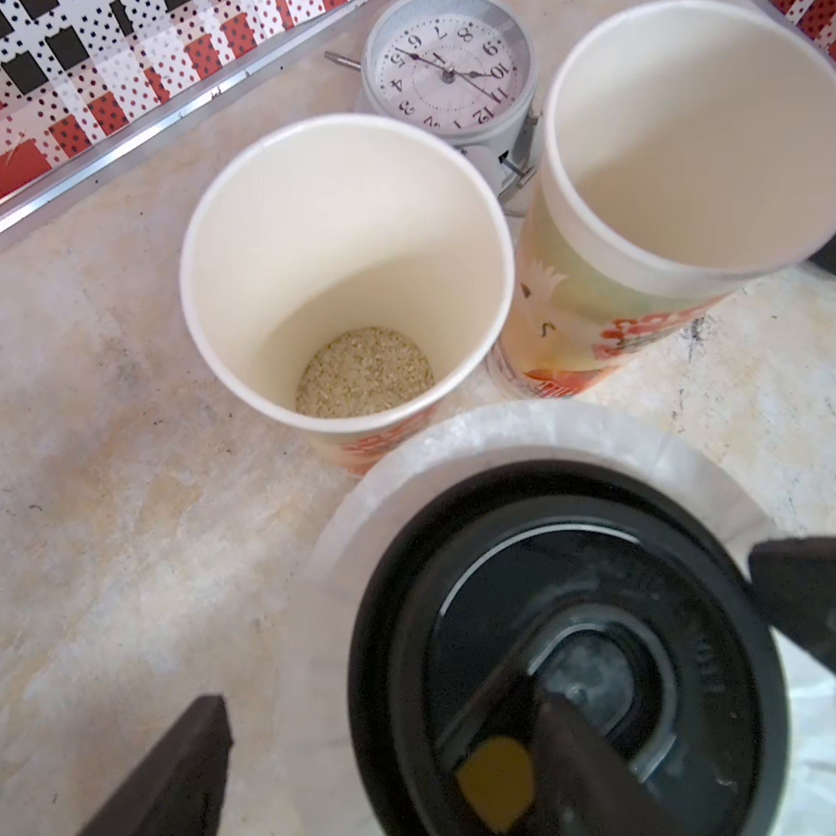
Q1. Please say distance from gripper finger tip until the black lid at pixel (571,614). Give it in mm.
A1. Approximately 41 mm

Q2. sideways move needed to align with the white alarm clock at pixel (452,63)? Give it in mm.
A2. Right by 47 mm

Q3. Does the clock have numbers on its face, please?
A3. Yes, it does.

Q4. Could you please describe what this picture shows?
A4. Two open paper cups, a small analog clock and a round black lid with a pale rim around it are on a mottled light surface, with dark gripper fingers at the edges and a red, black and white patterned item at the top.

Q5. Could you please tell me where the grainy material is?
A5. In the bottom of the left paper cup.

